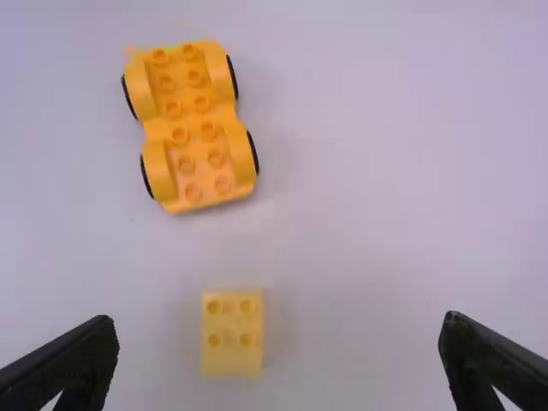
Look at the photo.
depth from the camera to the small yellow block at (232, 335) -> 16.6 centimeters
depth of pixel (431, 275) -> 20.6 centimeters
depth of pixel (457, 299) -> 20.5 centimeters
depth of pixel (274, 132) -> 20.9 centimeters
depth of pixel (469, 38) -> 23.4 centimeters
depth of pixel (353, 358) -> 19.3 centimeters
